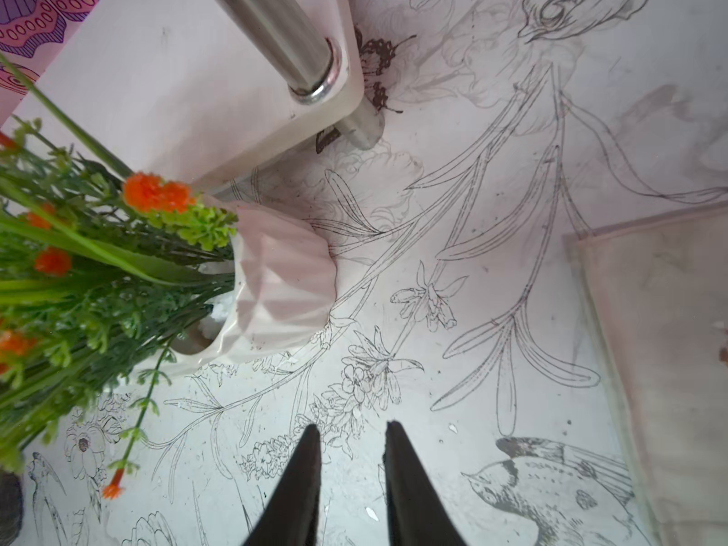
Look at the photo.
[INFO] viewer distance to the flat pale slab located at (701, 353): 0.123 m
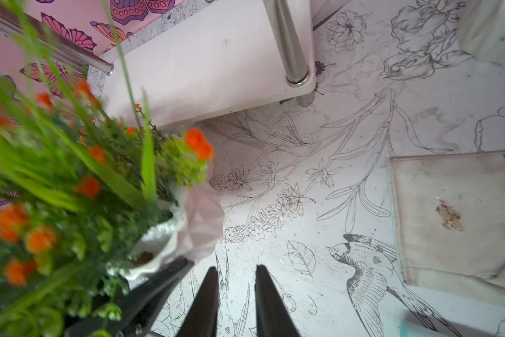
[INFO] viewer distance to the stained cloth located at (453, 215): 0.204 m
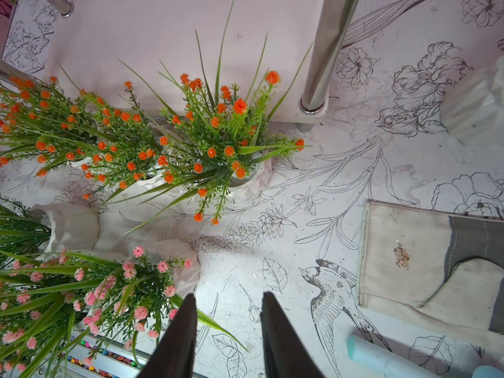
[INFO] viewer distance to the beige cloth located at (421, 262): 0.264 m
